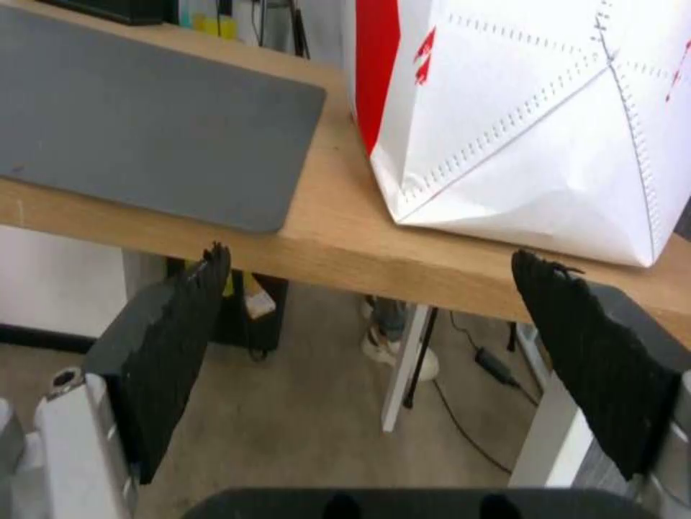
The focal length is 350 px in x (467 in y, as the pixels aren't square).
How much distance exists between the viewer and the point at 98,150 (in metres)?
0.225

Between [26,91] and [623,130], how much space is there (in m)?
0.422

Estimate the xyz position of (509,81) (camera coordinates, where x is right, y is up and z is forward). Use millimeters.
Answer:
(94, 77, 198)

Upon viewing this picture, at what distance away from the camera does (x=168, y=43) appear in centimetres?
54.8

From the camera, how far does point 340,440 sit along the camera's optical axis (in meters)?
1.027

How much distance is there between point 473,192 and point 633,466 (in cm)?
15.5

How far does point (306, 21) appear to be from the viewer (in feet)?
8.269

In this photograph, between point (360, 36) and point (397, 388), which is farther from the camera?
point (397, 388)

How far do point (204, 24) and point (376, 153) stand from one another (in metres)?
0.948

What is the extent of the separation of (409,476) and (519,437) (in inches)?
17.81

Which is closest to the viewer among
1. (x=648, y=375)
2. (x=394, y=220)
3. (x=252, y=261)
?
(x=648, y=375)

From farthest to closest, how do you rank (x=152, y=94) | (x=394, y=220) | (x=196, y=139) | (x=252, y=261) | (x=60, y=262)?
(x=60, y=262)
(x=152, y=94)
(x=196, y=139)
(x=394, y=220)
(x=252, y=261)

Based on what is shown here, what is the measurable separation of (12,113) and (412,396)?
3.676 ft

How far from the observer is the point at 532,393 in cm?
134.9

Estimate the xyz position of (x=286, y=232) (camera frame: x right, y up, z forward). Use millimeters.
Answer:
(-34, 11, 197)

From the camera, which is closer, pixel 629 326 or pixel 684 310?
pixel 629 326

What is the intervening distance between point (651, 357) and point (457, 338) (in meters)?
1.479

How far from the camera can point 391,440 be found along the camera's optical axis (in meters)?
1.062

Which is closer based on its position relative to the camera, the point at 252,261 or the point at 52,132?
the point at 252,261

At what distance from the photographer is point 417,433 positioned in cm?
110.0

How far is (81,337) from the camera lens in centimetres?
103.9

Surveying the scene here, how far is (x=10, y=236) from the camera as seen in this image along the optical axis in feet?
3.044

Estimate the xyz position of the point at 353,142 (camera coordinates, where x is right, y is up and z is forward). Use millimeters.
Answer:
(8, 88, 351)
